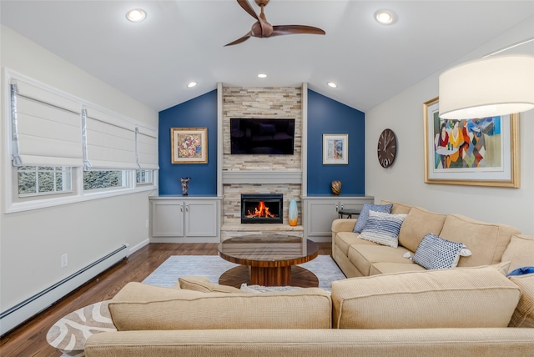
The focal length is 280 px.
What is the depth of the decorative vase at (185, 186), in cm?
504.7
